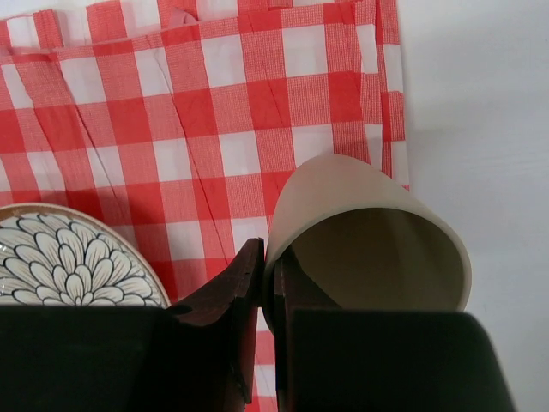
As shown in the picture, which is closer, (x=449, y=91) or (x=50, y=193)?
(x=449, y=91)

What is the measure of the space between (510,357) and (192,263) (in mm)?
263

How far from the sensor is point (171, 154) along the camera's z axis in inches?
10.08

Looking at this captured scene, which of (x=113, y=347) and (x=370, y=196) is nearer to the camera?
(x=113, y=347)

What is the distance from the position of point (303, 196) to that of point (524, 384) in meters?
0.265

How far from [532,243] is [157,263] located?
0.288 meters

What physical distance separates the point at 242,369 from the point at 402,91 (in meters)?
0.218

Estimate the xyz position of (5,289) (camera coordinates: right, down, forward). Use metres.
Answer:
(-0.240, 0.075, 0.289)

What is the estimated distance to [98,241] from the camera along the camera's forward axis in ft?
0.876

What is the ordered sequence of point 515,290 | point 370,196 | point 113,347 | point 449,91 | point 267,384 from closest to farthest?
1. point 113,347
2. point 267,384
3. point 370,196
4. point 449,91
5. point 515,290

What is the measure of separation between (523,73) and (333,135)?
0.134 metres

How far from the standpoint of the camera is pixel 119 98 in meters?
0.250

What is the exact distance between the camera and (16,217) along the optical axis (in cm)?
25.3

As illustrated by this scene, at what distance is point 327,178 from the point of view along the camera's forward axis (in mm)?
158

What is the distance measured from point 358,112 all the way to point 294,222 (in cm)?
13.8

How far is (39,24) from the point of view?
247 millimetres

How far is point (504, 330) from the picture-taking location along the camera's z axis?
0.259 meters

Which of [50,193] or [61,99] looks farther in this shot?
[50,193]

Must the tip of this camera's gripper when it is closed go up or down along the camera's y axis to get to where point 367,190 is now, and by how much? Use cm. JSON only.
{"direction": "up", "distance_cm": 2.4}

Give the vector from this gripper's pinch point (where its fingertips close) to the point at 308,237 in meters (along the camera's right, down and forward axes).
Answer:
(0.022, 0.001, 0.052)

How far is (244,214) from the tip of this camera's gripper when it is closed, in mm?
113

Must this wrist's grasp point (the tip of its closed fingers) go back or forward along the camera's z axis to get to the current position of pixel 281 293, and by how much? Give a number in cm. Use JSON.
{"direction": "back", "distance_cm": 6.3}

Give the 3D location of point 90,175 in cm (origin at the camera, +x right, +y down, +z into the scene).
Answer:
(-15.2, -2.2, 26.4)

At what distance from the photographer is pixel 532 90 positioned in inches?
8.86

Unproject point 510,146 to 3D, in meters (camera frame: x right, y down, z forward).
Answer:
(0.160, -0.040, 0.233)

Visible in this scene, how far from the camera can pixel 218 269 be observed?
270mm

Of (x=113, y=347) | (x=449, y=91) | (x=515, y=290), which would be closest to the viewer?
(x=113, y=347)
